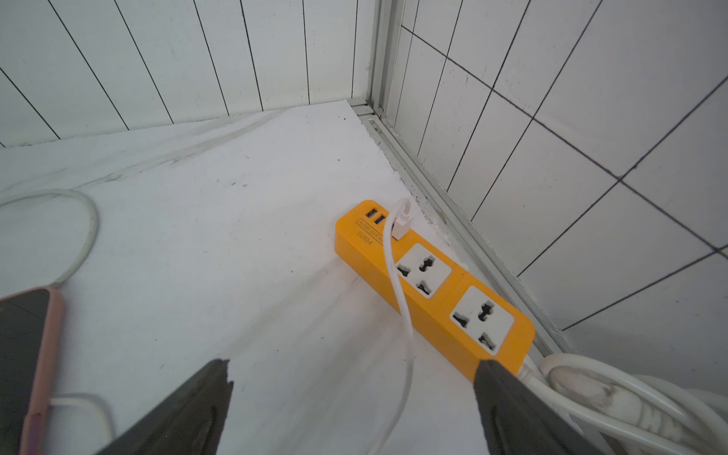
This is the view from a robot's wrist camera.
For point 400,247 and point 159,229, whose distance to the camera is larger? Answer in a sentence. Out of point 400,247 and point 159,229, the one further from the camera is point 159,229.
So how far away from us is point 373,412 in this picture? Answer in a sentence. In this image, the depth of point 373,412 is roughly 6 inches.
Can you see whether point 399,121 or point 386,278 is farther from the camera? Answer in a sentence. In this photo, of point 399,121 and point 386,278, the more distant one is point 399,121.
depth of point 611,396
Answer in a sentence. Point 611,396 is at a depth of 6 inches.
